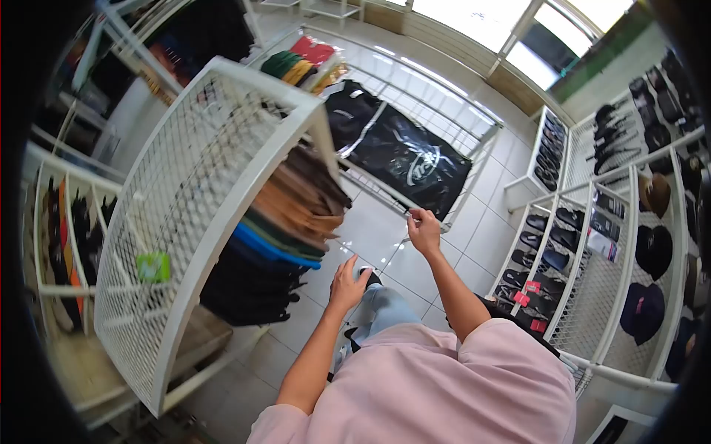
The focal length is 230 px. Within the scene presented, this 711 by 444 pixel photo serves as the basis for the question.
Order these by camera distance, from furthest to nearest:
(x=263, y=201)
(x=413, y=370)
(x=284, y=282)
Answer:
(x=284, y=282) → (x=263, y=201) → (x=413, y=370)

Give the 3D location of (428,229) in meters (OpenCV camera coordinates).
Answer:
(0.153, 0.024, 0.570)

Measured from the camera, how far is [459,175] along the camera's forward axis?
796 millimetres

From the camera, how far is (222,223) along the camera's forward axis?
32.3 cm

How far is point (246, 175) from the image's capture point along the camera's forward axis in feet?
1.117

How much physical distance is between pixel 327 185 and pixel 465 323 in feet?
1.707

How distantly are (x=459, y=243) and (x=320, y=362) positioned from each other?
1293 mm

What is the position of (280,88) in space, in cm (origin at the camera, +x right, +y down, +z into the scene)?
(-17.5, -26.2, 37.1)

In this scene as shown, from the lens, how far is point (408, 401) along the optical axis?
22.2 cm

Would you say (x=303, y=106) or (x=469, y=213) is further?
(x=469, y=213)

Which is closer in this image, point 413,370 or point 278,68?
point 413,370

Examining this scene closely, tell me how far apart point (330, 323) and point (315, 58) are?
3.880ft

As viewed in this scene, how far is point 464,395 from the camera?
0.187 metres

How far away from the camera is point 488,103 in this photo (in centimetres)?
170.5

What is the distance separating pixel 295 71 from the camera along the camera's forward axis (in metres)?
0.832

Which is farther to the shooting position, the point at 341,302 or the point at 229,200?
the point at 341,302

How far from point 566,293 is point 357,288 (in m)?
0.822

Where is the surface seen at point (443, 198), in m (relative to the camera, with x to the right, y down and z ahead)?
(0.266, -0.078, 0.780)

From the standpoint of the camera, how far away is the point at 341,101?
89.0 centimetres

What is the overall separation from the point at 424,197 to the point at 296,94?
55.1 cm

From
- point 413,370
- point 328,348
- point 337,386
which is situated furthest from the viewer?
point 328,348

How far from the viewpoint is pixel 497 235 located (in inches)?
56.43

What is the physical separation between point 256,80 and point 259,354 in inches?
59.13
